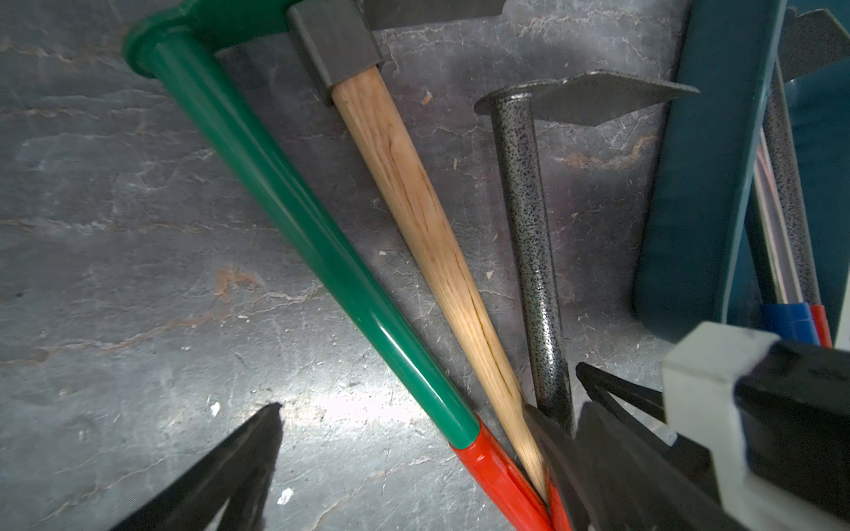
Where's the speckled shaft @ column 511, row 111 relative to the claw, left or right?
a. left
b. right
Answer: b
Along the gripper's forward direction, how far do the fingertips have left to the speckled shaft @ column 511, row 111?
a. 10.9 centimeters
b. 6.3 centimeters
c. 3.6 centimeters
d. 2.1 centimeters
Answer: a
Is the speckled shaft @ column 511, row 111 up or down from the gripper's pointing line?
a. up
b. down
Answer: a
